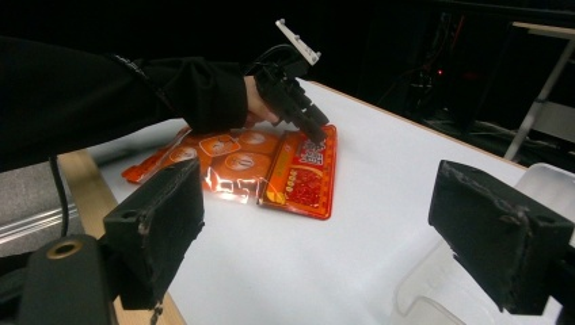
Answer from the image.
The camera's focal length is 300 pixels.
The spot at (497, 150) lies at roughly 175 centimeters from the camera.
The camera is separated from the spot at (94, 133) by 34 centimeters.
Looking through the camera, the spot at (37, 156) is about 31 centimeters away.
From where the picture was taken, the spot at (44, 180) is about 136 centimeters away.
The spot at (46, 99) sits 29 centimeters from the camera.
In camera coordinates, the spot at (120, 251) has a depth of 6 centimeters.
